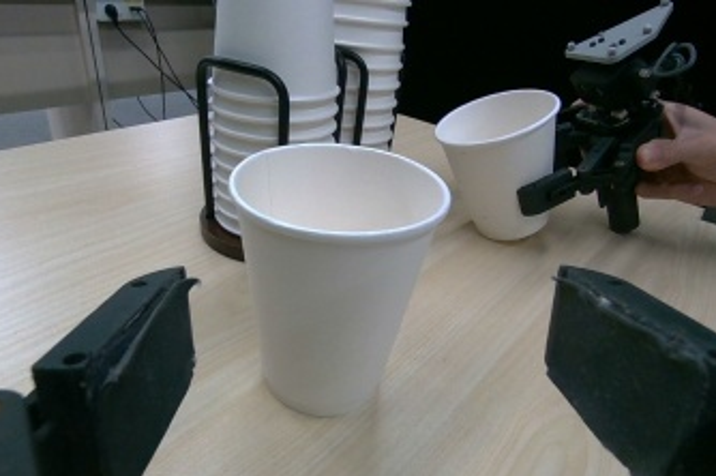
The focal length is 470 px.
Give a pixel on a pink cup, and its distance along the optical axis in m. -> not in this picture
